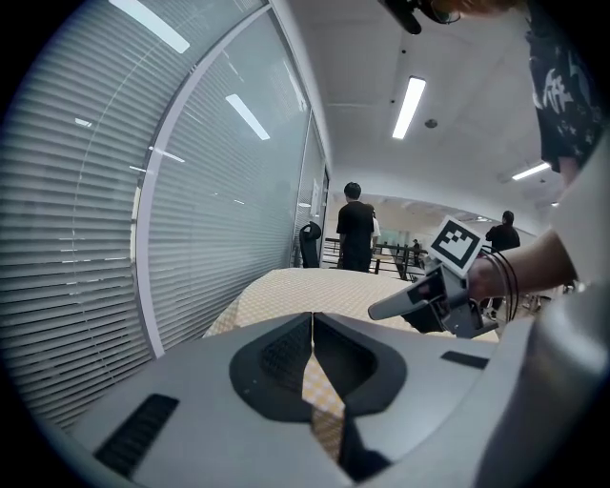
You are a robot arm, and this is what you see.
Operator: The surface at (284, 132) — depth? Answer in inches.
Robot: about 33.2 inches
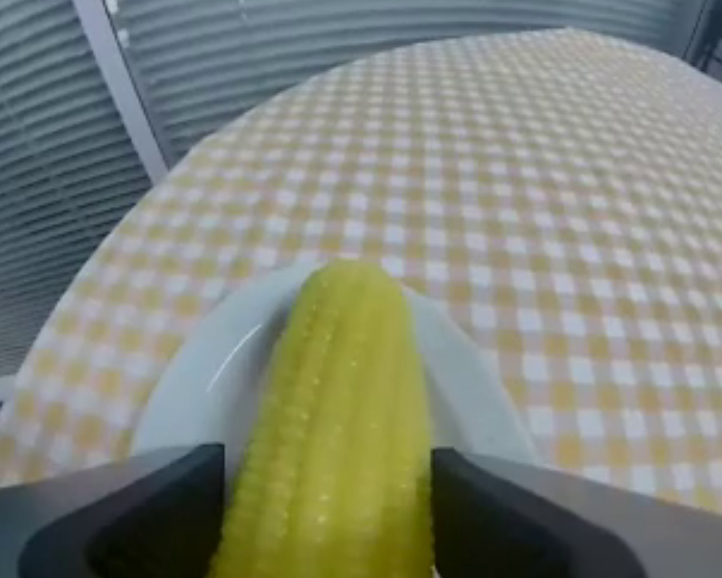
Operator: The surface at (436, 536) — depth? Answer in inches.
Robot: about 3.3 inches
